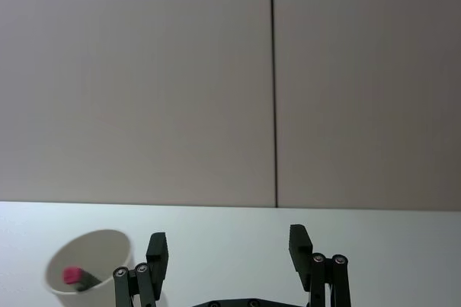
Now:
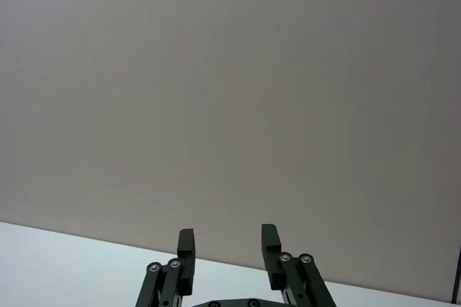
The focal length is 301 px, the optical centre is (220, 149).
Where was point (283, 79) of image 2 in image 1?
[132, 47]
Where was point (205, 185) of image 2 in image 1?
[87, 138]
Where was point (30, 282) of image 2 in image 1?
out of view
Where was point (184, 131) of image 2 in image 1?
[60, 93]
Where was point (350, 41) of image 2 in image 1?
[176, 17]
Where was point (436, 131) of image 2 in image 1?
[242, 83]
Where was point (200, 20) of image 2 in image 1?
out of view
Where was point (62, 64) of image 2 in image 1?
out of view
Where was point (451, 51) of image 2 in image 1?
[241, 26]
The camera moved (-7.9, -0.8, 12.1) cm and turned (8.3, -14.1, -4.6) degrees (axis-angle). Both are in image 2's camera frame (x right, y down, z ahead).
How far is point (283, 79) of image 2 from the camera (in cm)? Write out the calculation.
Same point in image 1: (132, 47)
Lens distortion: small
Without the rotation = (132, 47) rotated by (-8.3, 14.1, 4.6) degrees = (216, 93)
Shift in x = 216 - 283 = -67 px
Pixels from centre = 216 - 220 = -4 px
Depth = (focal length · move right - pixels from centre · move ahead) / shift = (301 · (-7.9) - (-4) · 12.1) / (-67) = (-2377.9 - (-48.4)) / (-67) = -2329.5 / (-67) = 34.8 cm
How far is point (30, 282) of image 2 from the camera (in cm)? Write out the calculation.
Same point in image 1: out of view, so can't triangulate
Depth ≈ 49.5 cm
